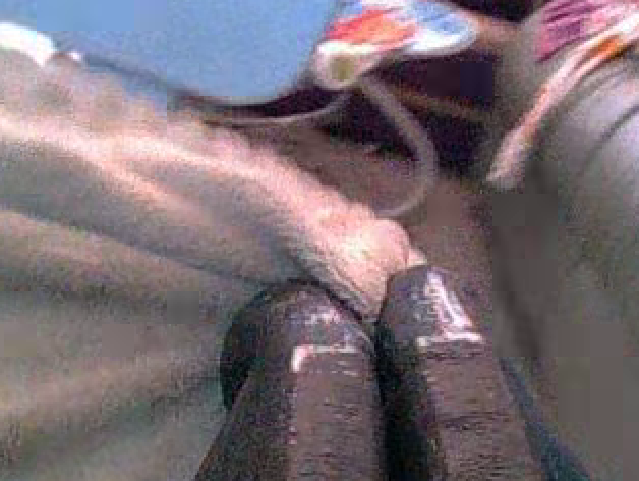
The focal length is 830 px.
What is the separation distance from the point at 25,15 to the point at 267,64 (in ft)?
0.353

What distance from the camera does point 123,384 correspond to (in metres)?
0.100

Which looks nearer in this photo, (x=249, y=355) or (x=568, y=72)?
(x=249, y=355)

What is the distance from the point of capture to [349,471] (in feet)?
0.199

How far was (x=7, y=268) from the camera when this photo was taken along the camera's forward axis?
3.83 inches

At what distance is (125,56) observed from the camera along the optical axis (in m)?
0.361

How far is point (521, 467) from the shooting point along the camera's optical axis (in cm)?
6.1

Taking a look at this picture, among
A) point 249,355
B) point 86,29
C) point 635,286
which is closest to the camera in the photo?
point 249,355

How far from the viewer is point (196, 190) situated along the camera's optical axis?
0.099 meters

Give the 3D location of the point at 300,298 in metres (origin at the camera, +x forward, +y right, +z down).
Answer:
(0.083, -0.002, 0.006)

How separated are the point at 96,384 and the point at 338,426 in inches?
1.76

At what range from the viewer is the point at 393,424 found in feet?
0.224

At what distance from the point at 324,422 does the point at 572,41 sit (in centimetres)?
125.5

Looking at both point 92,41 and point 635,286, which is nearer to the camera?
point 92,41

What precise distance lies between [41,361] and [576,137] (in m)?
1.015

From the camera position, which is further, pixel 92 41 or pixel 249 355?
pixel 92 41

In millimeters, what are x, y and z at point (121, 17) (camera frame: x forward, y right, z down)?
(356, -85, -96)

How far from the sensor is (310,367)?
0.230ft

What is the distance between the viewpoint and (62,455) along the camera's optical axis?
0.092m

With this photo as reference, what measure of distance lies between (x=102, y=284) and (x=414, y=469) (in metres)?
0.051

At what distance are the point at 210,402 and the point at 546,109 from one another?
1111 mm

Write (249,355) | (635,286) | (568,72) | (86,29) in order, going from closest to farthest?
1. (249,355)
2. (86,29)
3. (635,286)
4. (568,72)

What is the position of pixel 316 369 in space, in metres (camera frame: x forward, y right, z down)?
(0.070, 0.000, 0.011)
